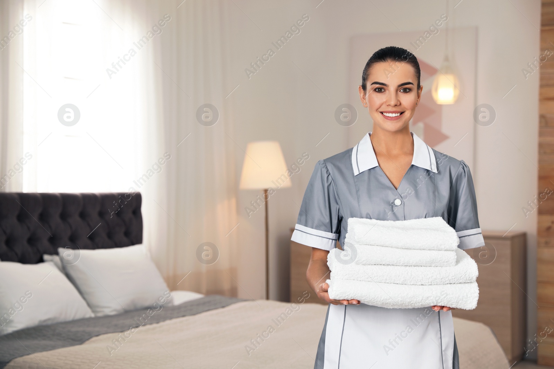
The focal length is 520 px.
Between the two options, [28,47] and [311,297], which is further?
[311,297]

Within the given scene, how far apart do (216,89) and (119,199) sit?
1209 millimetres

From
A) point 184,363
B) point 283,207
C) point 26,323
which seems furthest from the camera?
point 283,207

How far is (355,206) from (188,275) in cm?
268

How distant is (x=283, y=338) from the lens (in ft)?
7.32

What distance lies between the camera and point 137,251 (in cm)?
306

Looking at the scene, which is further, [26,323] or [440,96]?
[440,96]

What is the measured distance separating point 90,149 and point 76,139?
106mm

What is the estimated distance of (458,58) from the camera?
4.22 meters

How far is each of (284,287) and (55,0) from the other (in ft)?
9.71

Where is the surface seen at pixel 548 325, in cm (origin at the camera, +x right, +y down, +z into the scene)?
(195, 101, 371)

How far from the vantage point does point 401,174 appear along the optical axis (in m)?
1.18

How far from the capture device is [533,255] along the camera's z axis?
3992mm

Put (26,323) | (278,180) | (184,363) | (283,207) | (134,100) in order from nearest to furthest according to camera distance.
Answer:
(184,363), (26,323), (134,100), (278,180), (283,207)

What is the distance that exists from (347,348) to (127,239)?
7.77 ft

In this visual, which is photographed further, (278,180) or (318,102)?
(318,102)

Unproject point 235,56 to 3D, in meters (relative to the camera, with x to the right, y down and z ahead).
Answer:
(-0.33, -1.04, 4.18)

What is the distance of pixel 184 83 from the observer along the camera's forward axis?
366 centimetres

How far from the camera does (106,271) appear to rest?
2752 millimetres

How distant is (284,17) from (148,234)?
2.37m

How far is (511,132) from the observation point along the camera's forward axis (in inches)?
159

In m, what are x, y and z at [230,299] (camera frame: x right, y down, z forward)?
(-0.28, 0.68, 3.07)

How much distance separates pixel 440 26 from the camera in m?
4.29
